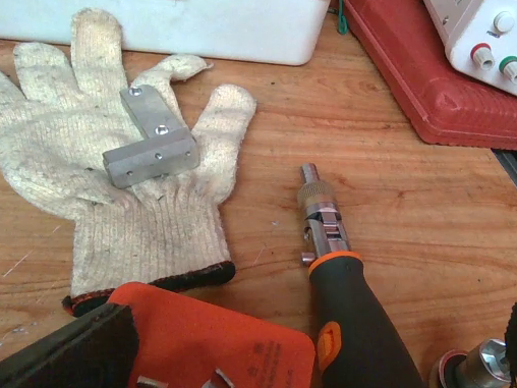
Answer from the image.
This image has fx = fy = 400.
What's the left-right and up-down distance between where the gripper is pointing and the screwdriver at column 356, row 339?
Needs 13 mm right and 44 mm down to point at the screwdriver at column 356, row 339.
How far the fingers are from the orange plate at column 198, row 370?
35 mm away.
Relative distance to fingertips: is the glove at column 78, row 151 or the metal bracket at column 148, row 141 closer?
Go with the metal bracket.
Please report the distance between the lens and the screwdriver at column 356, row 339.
The screwdriver at column 356, row 339 sits about 145 mm away.
